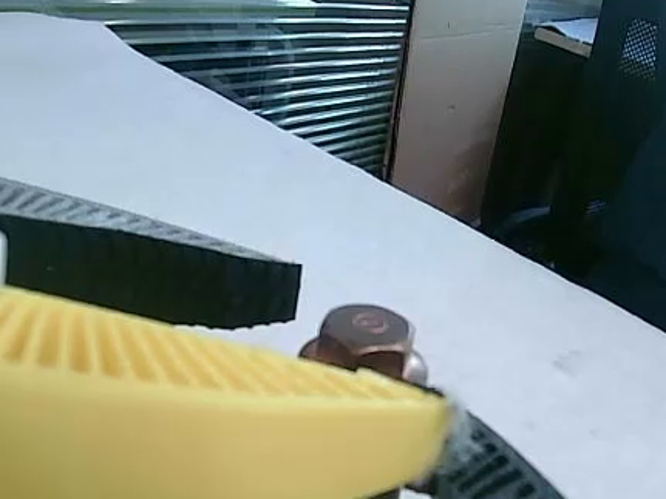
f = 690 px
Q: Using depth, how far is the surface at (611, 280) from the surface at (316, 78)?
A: ~66.4cm
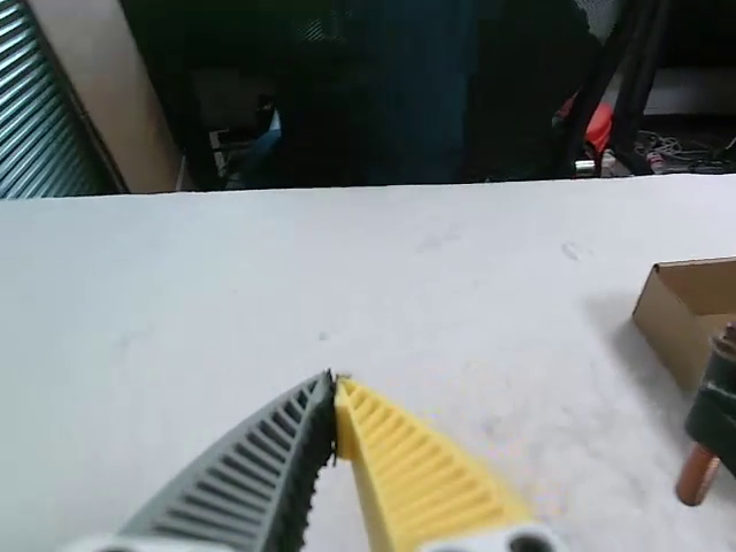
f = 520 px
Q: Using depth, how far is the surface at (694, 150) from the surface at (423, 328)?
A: ~205.9cm
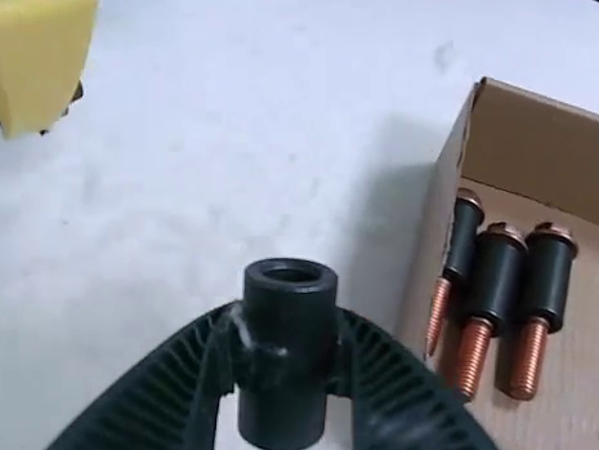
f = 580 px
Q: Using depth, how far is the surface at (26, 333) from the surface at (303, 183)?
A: ~11.5cm
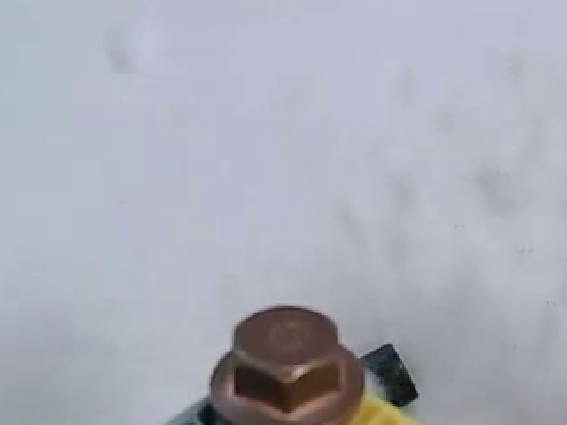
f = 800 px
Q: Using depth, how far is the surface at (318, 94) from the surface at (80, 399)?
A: ~12.1cm
